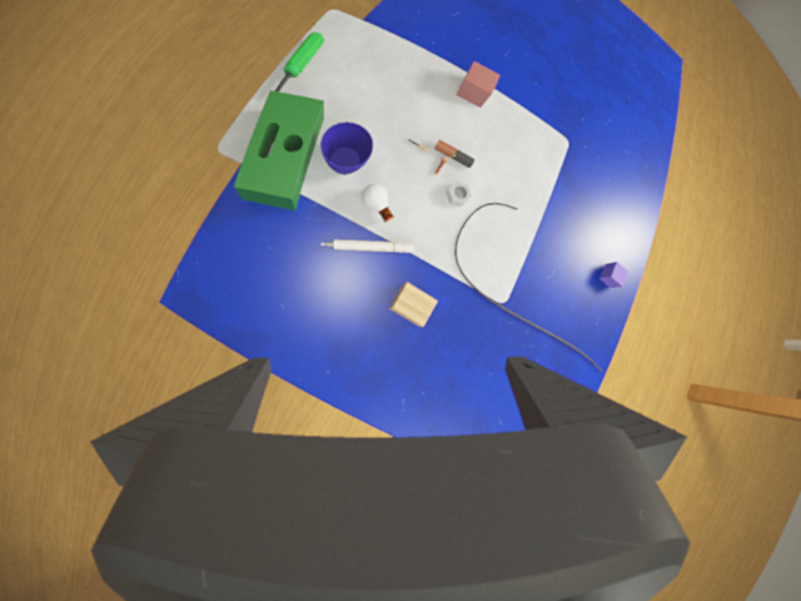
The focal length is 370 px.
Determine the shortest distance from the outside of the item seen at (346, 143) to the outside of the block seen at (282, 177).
Approx. 1 cm

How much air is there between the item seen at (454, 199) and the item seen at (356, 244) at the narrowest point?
Approx. 7 cm

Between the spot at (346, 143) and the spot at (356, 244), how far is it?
Approx. 12 cm

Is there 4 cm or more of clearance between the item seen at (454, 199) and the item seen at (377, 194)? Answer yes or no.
Yes

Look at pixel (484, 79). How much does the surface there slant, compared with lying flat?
Approx. 0 degrees

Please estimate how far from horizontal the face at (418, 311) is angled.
Approx. 0 degrees

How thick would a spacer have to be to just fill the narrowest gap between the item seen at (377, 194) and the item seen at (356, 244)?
Approx. 2 cm

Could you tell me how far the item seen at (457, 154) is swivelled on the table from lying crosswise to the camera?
Approx. 25 degrees

